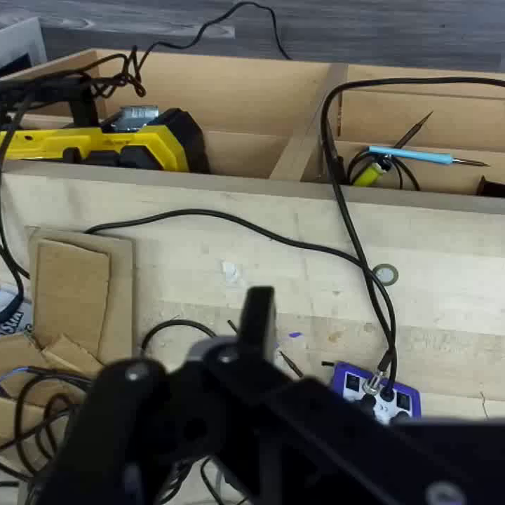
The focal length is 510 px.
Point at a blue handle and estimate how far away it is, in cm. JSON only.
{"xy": [435, 158], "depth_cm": 74.9}
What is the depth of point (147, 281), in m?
0.56
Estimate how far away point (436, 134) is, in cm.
108.6
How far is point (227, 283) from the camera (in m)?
0.54
